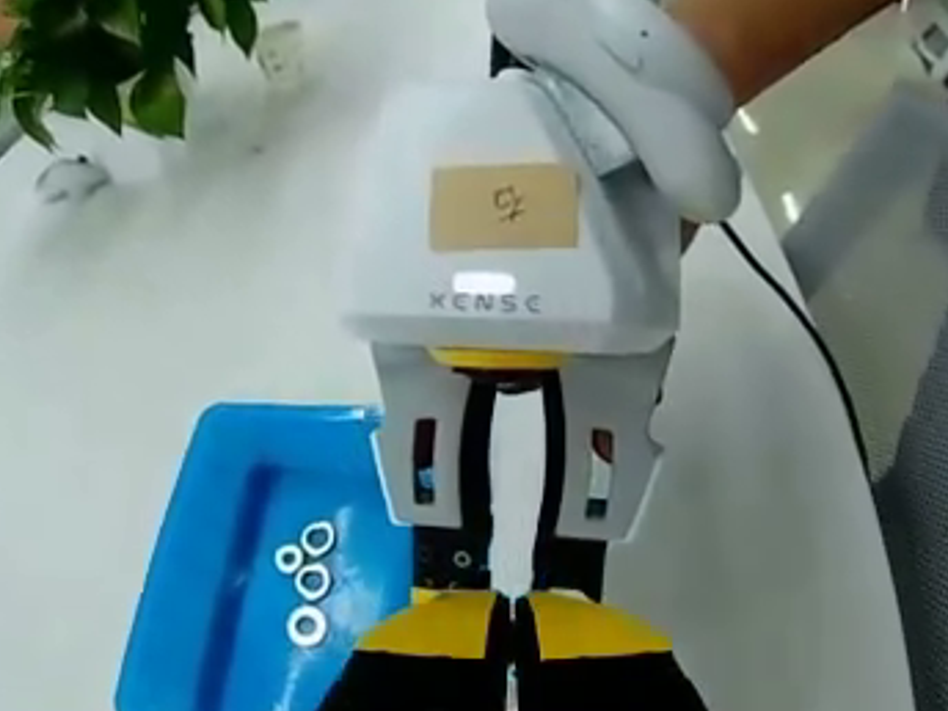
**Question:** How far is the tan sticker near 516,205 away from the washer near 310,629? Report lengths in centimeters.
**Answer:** 23.2

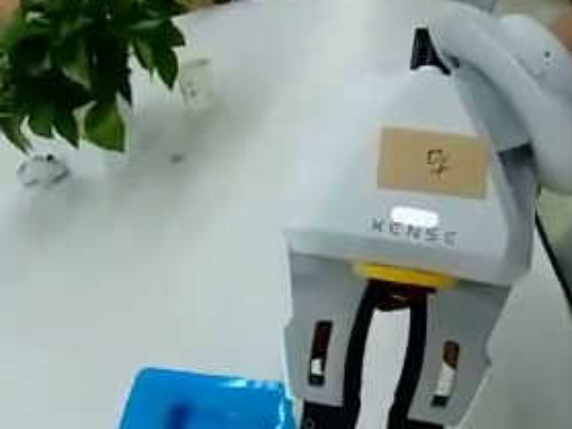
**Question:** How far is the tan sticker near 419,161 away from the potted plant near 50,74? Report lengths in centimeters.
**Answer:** 52.9

